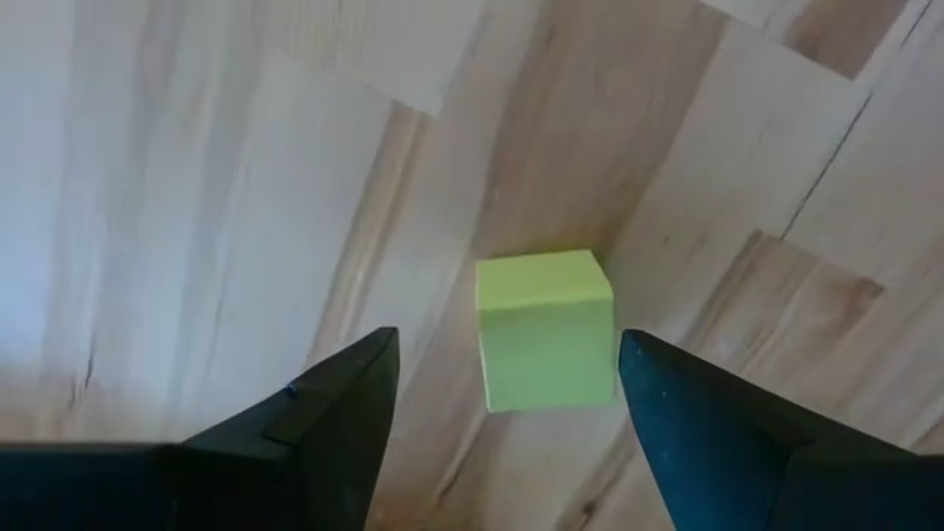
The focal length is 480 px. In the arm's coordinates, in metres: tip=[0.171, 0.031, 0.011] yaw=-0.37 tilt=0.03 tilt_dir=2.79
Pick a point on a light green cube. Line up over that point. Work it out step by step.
Light green cube: at (546, 294)
Where the gripper would land: (519, 350)
Offset right in the image ≈ 0.006 m
Offset up in the image ≈ 0.013 m
Image right, in the arm's axes = (cos(yaw), sin(yaw)) = (cos(-0.37), sin(-0.37)) = (0.932, -0.362)
Image up, in the arm's axes = (-sin(yaw), cos(yaw)) = (0.362, 0.932)
Move = offset right * image right + offset up * image up = 0.006 * (0.932, -0.362) + 0.013 * (0.362, 0.932) = (0.010, 0.010) m
Goal = tip + move = (0.171, 0.031) + (0.010, 0.010) = (0.181, 0.041) m
Length of the move = sqrt(0.010^2 + 0.010^2) = 0.014 m
Lined up before moving (within 0.02 m)? 0.014 < 0.02, so yes
